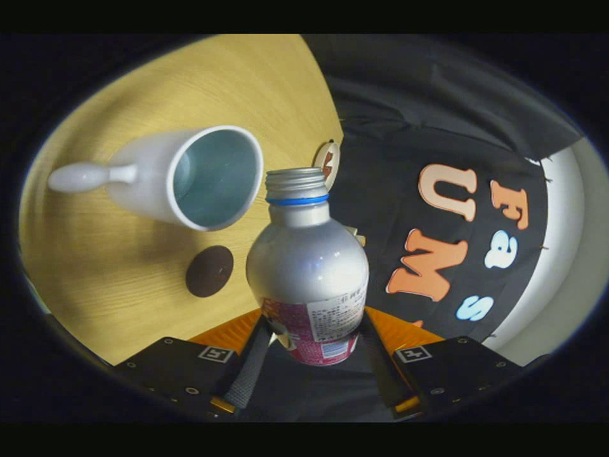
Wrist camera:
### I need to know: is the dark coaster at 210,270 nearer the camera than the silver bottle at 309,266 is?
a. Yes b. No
b.

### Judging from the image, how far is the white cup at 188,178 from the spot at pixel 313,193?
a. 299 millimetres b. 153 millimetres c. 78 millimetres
b.

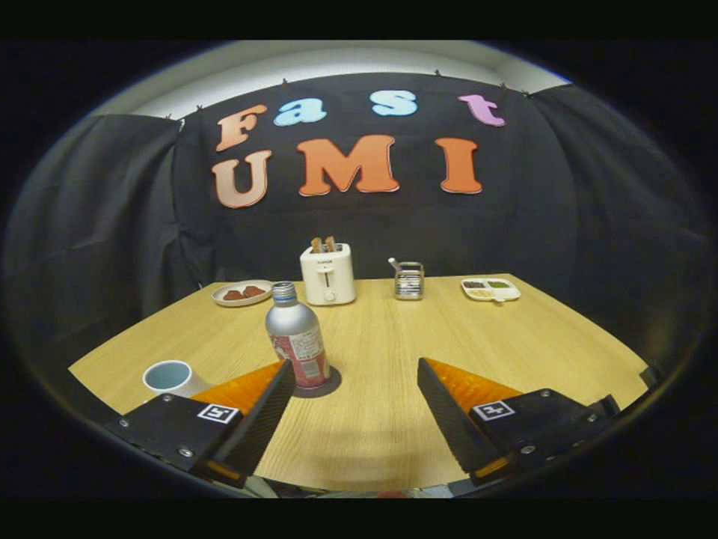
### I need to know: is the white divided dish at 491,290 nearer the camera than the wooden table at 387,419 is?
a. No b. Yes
a.

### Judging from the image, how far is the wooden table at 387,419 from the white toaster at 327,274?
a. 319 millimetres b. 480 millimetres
b.

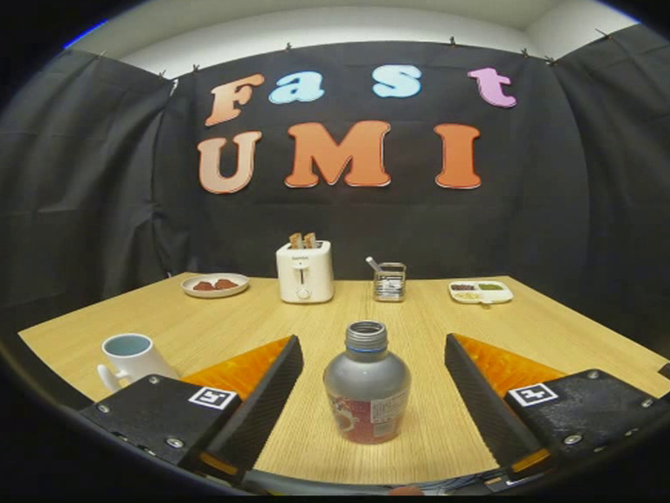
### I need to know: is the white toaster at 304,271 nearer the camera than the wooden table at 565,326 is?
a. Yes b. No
b.

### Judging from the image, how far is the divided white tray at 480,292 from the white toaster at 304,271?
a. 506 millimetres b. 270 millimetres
a.

